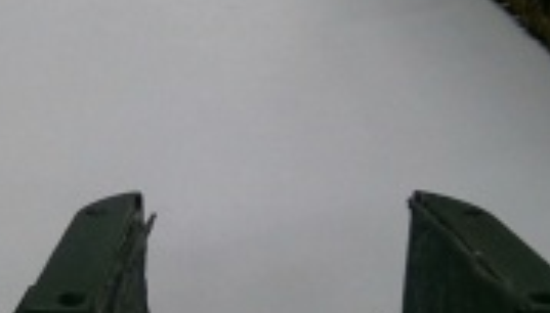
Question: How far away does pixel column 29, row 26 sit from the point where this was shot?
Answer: 0.278 m

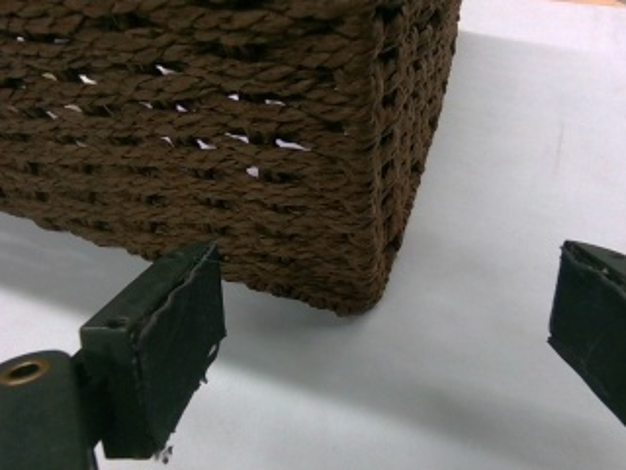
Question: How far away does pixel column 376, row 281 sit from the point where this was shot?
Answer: 0.136 m

